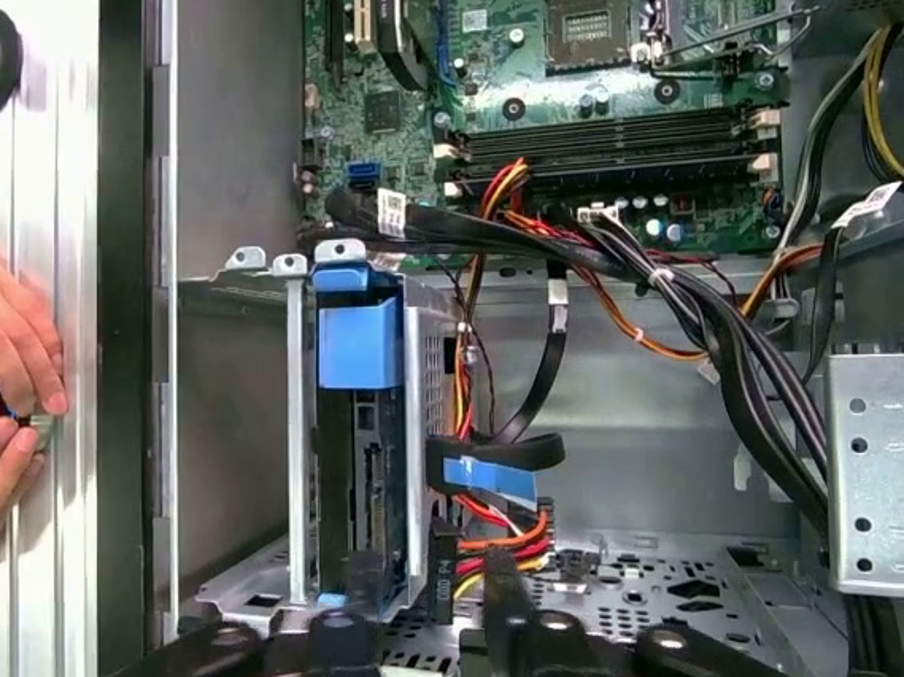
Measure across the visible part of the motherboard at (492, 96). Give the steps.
True size ≈ 24.5 cm
Endpoints: (305, 96), (785, 96)
Size in the image = 785 − 305 = 480 px
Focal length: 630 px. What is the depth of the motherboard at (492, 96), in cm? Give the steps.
Distance = focal length × true size / size in the image = 630 × 24.5 / 480 = 32.2 cm
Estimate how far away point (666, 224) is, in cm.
30.6
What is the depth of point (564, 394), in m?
0.335
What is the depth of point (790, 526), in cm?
30.3
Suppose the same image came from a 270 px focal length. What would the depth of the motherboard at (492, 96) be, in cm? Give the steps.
Distance = focal length × true size / size in the image = 270 × 24.5 / 480 = 13.8 cm
